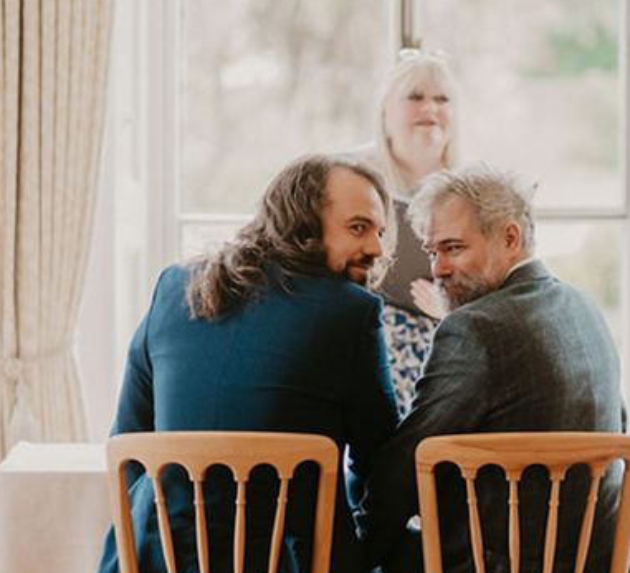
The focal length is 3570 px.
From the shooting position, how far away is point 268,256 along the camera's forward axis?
679 centimetres

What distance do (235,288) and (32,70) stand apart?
3136 millimetres

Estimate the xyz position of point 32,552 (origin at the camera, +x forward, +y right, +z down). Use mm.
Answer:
(7277, -578, 544)

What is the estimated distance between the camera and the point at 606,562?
21.9ft

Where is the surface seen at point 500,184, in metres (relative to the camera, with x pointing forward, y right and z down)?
(6.95, 0.36, -0.20)

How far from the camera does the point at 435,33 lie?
35.4 ft

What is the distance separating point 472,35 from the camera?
35.4ft

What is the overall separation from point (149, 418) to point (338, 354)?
21.9 inches

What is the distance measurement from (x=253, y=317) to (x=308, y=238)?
0.68 ft

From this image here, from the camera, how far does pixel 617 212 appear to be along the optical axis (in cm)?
1083

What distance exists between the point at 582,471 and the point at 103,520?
1.13 m

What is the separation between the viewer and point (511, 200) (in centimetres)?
693

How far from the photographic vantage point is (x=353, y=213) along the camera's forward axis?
22.3 ft

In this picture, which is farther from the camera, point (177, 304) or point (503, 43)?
point (503, 43)

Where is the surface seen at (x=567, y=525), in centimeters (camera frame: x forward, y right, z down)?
(661, 47, 44)

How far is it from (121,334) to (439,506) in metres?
3.80

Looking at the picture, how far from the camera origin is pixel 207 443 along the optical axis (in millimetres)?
6273

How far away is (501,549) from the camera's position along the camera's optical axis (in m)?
6.59

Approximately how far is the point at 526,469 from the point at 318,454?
0.52 m

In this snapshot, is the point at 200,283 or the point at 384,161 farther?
the point at 384,161
